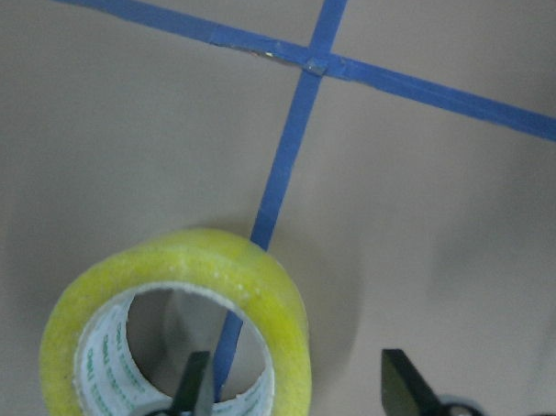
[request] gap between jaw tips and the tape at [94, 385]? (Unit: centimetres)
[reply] 9.1
